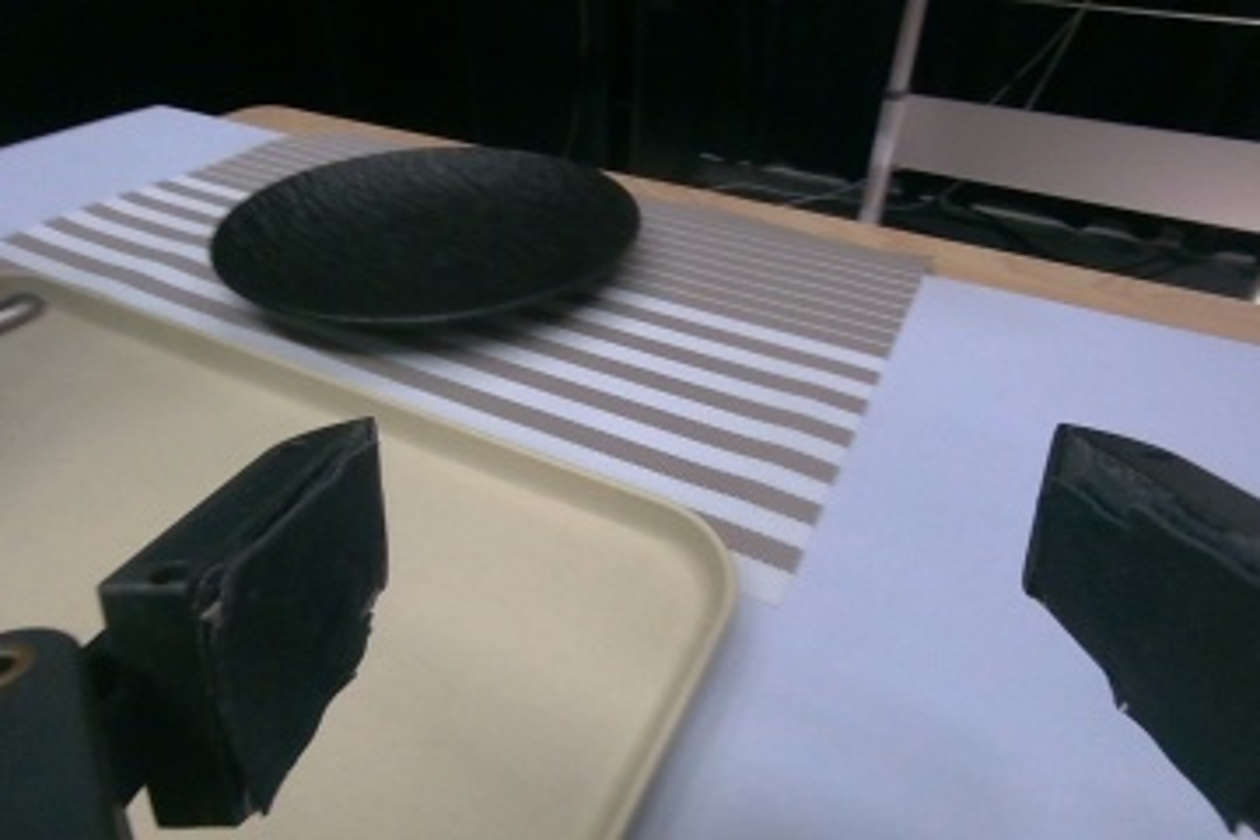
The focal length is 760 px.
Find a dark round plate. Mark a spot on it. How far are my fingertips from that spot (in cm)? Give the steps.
Where the fingertips would meet: pixel (688, 463), depth ≈ 11.2 cm
Dark round plate: pixel (411, 236), depth ≈ 39.7 cm
Forward = object depth − fingertip depth = 39.7 − 11.2 = 28.5 cm
Right of the fingertips ≈ -12.2 cm
Down from the fingertips ≈ -10.2 cm
Distance = √(forward² + right² + down²) = √(28.5² + (-12.2)² + (-10.2)²) = 32.6 cm
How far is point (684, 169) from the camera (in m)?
2.06
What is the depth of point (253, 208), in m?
0.39
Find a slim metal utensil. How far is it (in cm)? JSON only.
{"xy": [15, 309], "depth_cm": 33.3}
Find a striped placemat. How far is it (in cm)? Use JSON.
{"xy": [684, 379], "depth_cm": 31.4}
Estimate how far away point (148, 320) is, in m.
0.32
